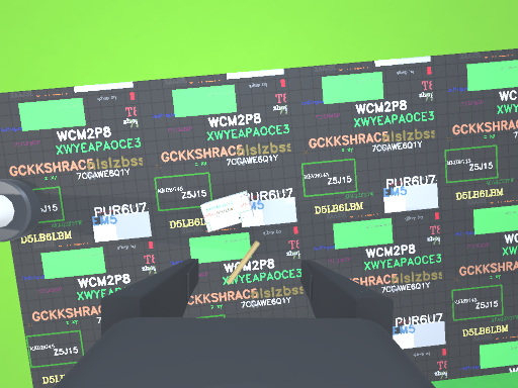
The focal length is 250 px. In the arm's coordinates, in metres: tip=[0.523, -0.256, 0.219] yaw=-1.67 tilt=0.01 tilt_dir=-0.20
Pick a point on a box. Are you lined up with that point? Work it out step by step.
Box: at (227, 211)
Where the gripper would land: (251, 219)
Offset right in the image ~ -0.032 m
Offset up in the image ~ 0.017 m
Image right, in the arm's axes = (cos(yaw), sin(yaw)) = (cos(-1.67), sin(-1.67)) = (-0.099, -0.995)
Image up, in the arm's axes = (-sin(yaw), cos(yaw)) = (0.995, -0.099)
Move = offset right * image right + offset up * image up = -0.032 * (-0.099, -0.995) + 0.017 * (0.995, -0.099) = (0.020, 0.030) m
Goal = tip + move = (0.523, -0.256) + (0.020, 0.030) = (0.543, -0.226) m
Length of the move = sqrt(0.020**2 + 0.030**2) = 0.036 m
Lined up (within 0.02 m)? 0.036 >= 0.02, so no
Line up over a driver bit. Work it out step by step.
Driver bit: at (243, 262)
Where the gripper would land: (251, 219)
Offset right in the image ~ -0.011 m
Offset up in the image ~ -0.064 m
Image right, in the arm's axes = (cos(yaw), sin(yaw)) = (cos(-1.67), sin(-1.67)) = (-0.099, -0.995)
Image up, in the arm's axes = (-sin(yaw), cos(yaw)) = (0.995, -0.099)
Move = offset right * image right + offset up * image up = -0.011 * (-0.099, -0.995) + (-0.064) * (0.995, -0.099) = (-0.063, 0.017) m
Goal = tip + move = (0.523, -0.256) + (-0.063, 0.017) = (0.460, -0.239) m
Length of the move = sqrt((-0.063)**2 + 0.017**2) = 0.065 m
Already lined up (within 0.02 m)? 0.065 >= 0.02, so no
